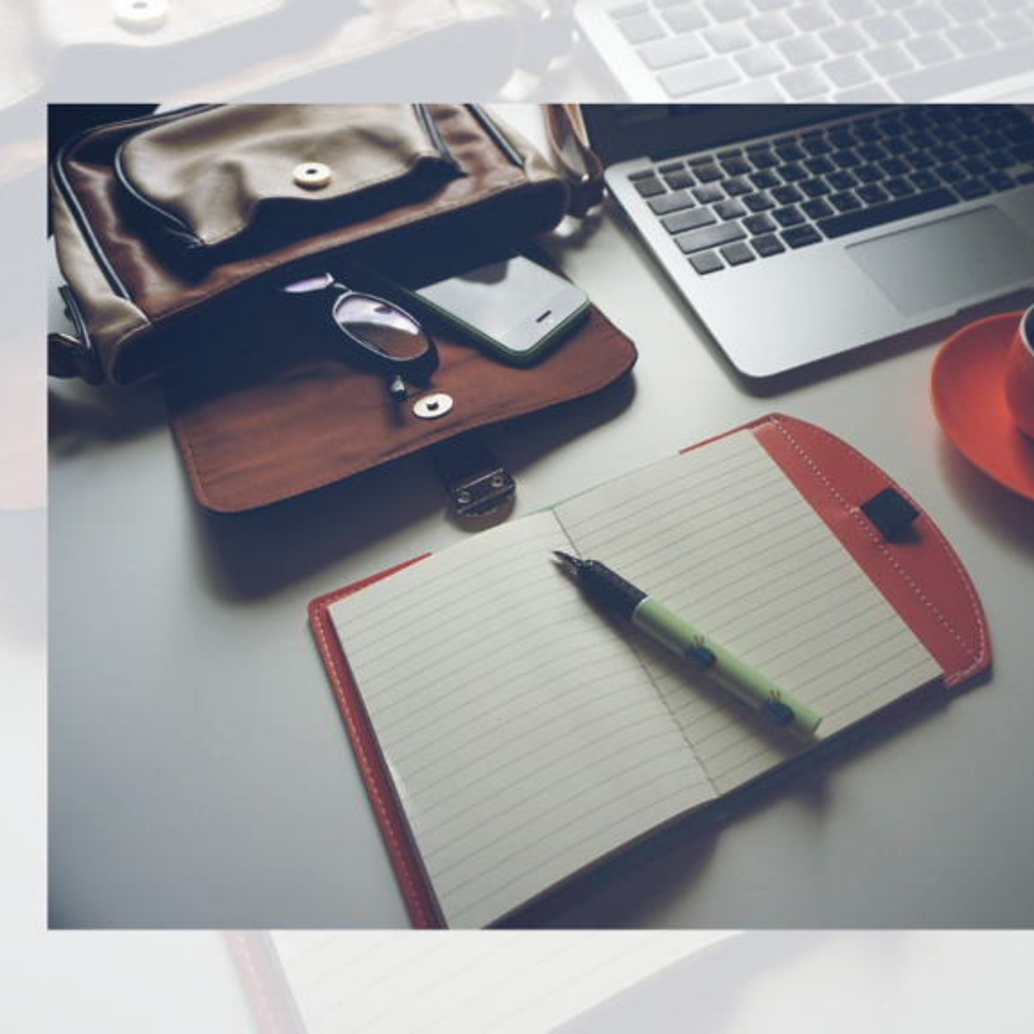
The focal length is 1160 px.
For a two-finger grasp, how wide is the lined notebook page at (510,720)? Use inches. A rough figure will do. Tell me briefly.
About 6 inches.
Which sits further from the lens, the open notebook at (604,699) or the laptop at (860,216)? Tell me briefly.
Farther: the laptop
What's nearer the camera in this picture, the laptop keyboard at (846,178) or the leather bag at (261,232)? Answer in a sentence.
The closer one is the leather bag.
Compare the red notebook cover at (839,508) with the lined notebook page at (510,720): which one is closer to the camera? Answer in a sentence.
The lined notebook page is nearer the lens.
